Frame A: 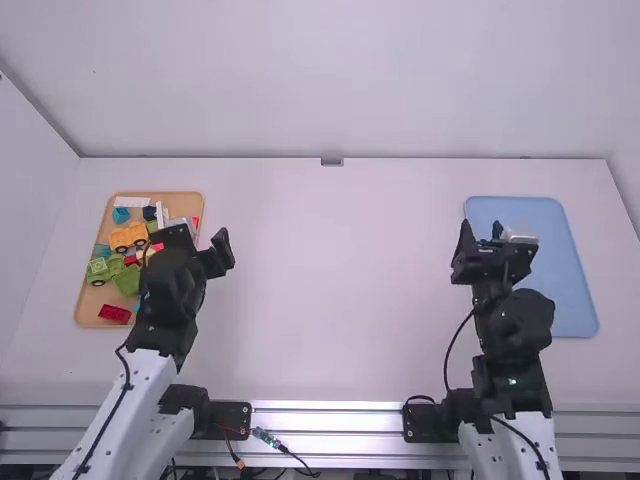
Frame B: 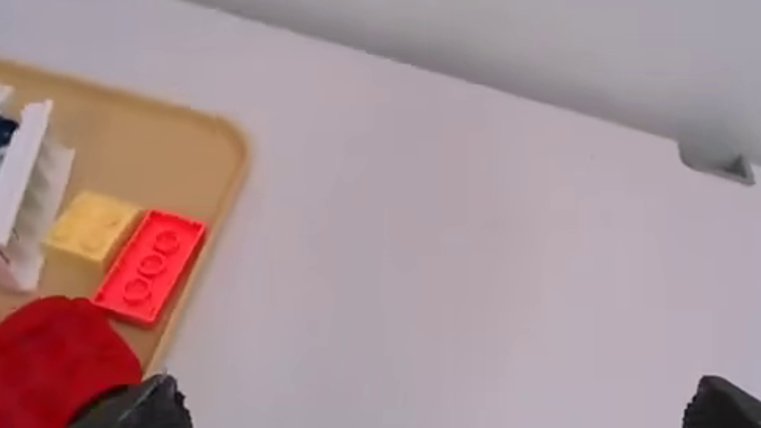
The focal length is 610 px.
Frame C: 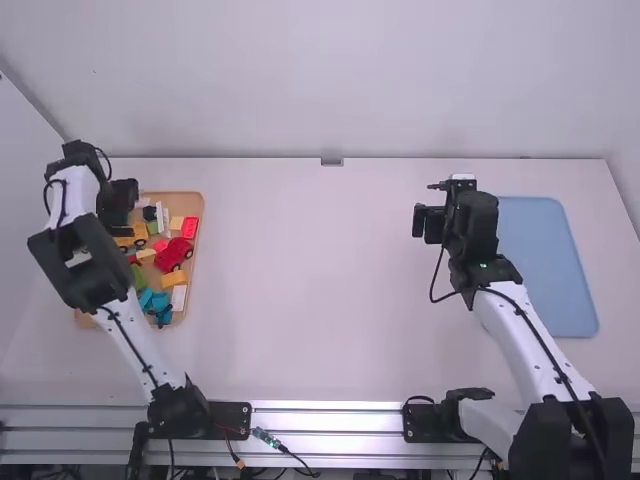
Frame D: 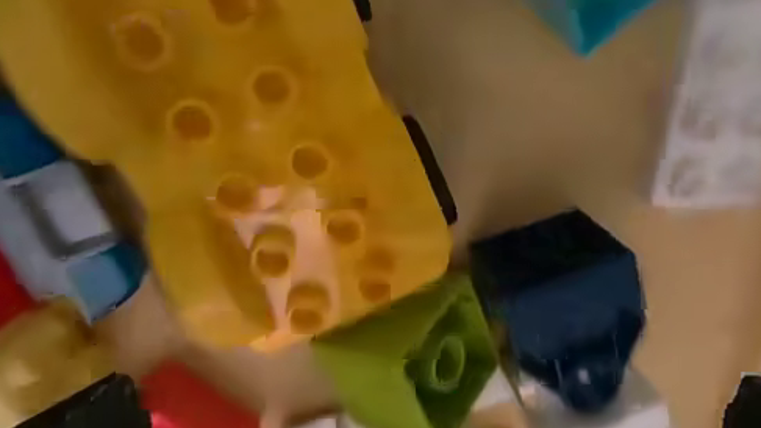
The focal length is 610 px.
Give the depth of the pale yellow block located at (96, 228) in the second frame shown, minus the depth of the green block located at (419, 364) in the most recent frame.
16.4 centimetres.
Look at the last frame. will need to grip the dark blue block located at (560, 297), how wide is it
3.5 centimetres.
